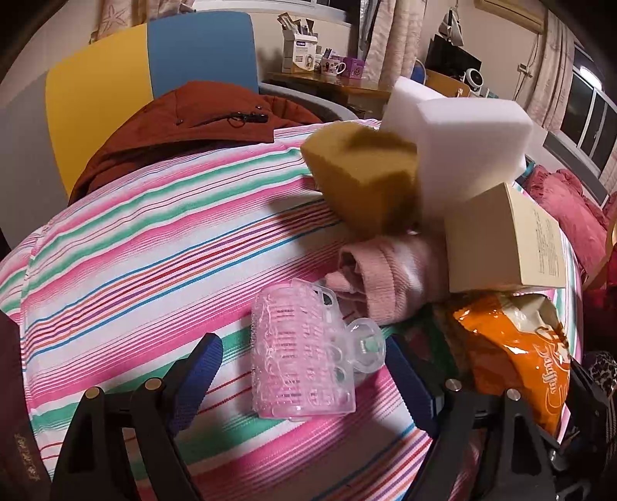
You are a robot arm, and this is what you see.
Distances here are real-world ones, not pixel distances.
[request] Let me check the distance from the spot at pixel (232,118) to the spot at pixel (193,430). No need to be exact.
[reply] 13 inches.
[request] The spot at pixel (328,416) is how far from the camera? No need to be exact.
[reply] 4 inches.
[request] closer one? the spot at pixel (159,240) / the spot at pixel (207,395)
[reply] The spot at pixel (207,395).
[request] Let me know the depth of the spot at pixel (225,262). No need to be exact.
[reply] 6 inches.
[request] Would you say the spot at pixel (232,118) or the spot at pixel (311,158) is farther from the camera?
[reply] The spot at pixel (232,118).
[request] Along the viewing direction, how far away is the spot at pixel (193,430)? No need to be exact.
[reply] 4 inches.
